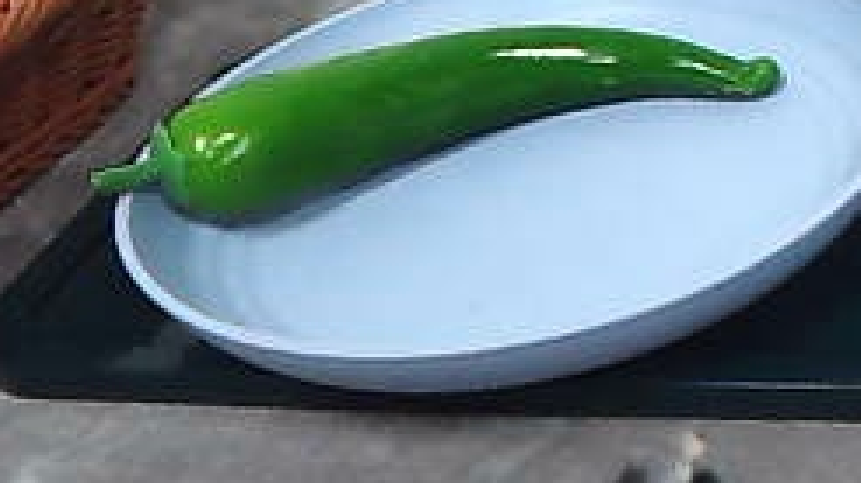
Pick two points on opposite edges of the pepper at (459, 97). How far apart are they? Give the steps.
True size ≈ 15.6 cm
Edge pixels: (98, 188), (689, 40)
Apparent size = √((689 − 98)² + (188 − 40)²) = 609 px
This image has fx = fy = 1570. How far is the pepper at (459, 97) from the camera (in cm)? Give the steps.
Depth = focal length × true size ÷ apparent size = 1570 × 15.6 ÷ 609 = 40.2 cm
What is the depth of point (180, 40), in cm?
54.0
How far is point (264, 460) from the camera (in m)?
0.34
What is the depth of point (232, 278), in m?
0.39
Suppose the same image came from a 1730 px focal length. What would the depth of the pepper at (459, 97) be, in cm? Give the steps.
Depth = focal length × true size ÷ apparent size = 1730 × 15.6 ÷ 609 = 44.3 cm
